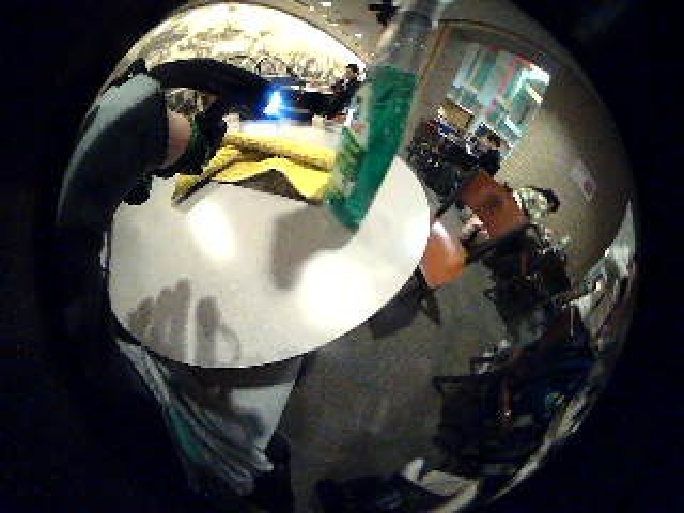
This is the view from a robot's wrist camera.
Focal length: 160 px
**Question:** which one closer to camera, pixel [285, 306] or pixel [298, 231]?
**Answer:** Pixel [285, 306]

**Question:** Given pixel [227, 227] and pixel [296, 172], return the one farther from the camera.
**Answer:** Pixel [296, 172]

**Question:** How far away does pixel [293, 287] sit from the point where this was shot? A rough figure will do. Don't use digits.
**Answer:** One hundred thirty-nine millimetres

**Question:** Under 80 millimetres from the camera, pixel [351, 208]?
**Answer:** No

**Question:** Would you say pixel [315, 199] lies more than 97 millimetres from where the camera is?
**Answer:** Yes

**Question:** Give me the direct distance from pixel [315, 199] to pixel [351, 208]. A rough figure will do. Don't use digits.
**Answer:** Fifty-six millimetres

